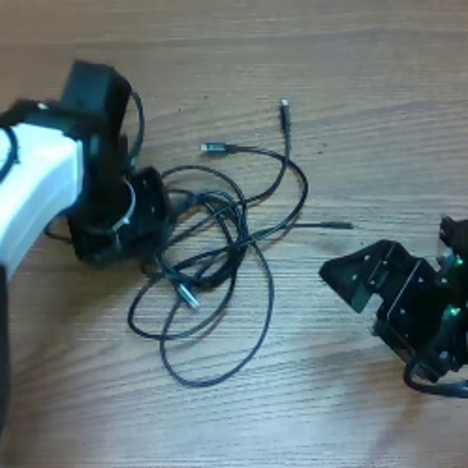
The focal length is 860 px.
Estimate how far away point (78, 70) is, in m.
0.738
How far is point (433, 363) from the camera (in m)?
0.744
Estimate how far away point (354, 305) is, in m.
0.718
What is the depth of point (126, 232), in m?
0.800
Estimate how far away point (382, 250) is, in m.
0.725
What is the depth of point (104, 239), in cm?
81.0
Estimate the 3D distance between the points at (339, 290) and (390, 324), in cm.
6.0
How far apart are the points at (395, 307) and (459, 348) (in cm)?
6.1
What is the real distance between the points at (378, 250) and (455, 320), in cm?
8.7
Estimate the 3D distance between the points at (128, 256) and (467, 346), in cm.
33.0
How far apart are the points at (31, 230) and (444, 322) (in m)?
0.336
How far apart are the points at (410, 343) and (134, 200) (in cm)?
27.9
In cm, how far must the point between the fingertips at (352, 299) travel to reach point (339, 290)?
7.3
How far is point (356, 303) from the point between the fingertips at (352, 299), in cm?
9.9
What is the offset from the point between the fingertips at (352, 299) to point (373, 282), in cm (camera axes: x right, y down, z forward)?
0.3, -2.3, -9.8
